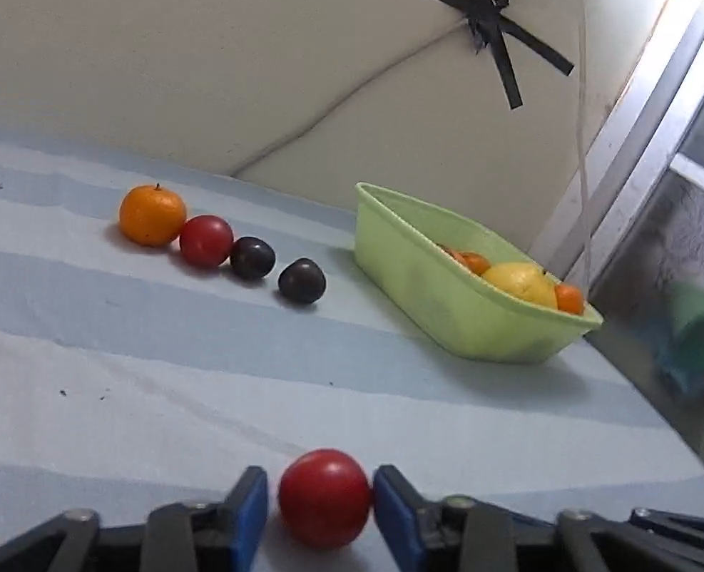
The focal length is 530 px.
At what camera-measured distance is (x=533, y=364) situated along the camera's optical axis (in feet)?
1.260

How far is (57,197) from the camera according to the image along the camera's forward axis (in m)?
0.280

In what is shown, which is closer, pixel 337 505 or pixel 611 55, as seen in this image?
pixel 337 505

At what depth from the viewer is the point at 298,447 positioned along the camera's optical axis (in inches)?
7.47

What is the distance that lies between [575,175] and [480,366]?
456mm

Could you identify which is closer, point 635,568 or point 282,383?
point 635,568

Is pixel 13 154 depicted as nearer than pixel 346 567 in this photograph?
No

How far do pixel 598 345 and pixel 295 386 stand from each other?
574 millimetres

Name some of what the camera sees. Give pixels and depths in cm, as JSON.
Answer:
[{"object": "green basket", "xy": [466, 301], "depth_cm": 30.9}, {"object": "red tomato", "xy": [324, 497], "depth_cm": 14.0}]

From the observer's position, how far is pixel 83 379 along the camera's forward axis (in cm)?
16.8

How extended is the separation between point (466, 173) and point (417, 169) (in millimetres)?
68

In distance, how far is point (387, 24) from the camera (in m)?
0.473

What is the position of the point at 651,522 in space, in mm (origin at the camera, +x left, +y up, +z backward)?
(-114, -84, -162)

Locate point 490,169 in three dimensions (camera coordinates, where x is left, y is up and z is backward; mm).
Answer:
(-166, 143, -617)

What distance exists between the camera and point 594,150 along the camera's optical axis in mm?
650

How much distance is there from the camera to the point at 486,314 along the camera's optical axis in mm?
306

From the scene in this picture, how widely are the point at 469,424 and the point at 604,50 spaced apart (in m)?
0.559

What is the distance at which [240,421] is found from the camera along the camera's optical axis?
18.8 centimetres
